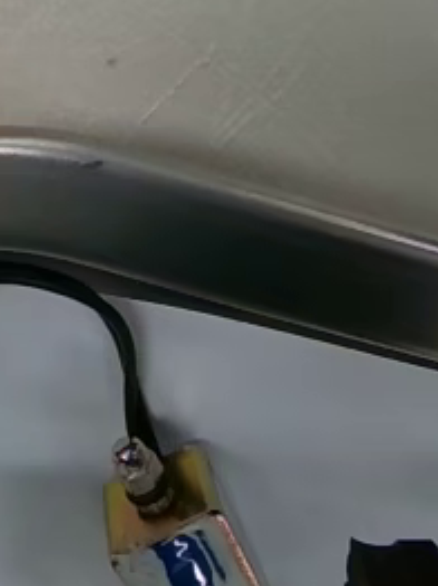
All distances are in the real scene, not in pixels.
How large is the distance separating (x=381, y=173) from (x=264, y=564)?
0.06m

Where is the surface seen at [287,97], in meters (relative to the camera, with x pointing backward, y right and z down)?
(-0.114, 0.009, -0.026)

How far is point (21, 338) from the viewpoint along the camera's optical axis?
121 millimetres

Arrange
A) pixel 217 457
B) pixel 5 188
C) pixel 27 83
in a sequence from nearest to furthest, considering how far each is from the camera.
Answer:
pixel 5 188 < pixel 27 83 < pixel 217 457

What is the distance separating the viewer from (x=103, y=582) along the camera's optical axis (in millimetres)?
140

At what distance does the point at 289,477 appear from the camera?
136mm

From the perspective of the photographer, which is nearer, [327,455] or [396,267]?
[396,267]

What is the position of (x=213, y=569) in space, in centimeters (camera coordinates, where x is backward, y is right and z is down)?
(-12.3, -0.1, 3.6)

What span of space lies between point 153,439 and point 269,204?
52 millimetres

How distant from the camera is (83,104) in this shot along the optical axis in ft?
0.37

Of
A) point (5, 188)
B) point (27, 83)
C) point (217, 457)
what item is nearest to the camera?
point (5, 188)

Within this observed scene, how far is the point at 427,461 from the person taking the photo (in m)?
0.14

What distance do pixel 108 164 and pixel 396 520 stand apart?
0.08m

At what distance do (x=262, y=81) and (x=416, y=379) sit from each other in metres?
0.05

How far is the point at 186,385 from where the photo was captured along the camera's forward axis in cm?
12.7

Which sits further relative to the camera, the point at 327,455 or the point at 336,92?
the point at 327,455

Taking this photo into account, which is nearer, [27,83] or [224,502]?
[27,83]

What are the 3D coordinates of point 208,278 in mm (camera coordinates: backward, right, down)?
(-89, -1, -2)

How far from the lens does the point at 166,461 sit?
0.13 m

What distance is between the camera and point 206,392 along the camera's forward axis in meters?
0.13

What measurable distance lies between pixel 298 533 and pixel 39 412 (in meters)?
0.04

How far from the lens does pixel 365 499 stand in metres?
0.14
